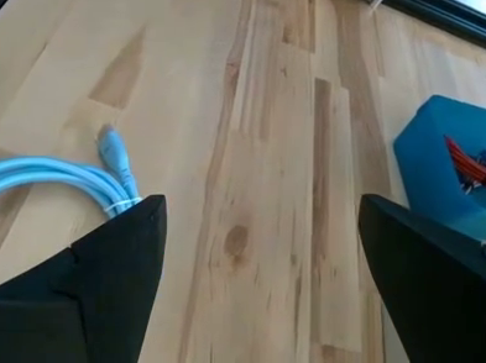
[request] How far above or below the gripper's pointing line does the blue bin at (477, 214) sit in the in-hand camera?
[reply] down 11.2 cm
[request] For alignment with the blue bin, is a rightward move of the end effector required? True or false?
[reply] true
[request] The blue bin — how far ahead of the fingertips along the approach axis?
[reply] roughly 18.4 cm
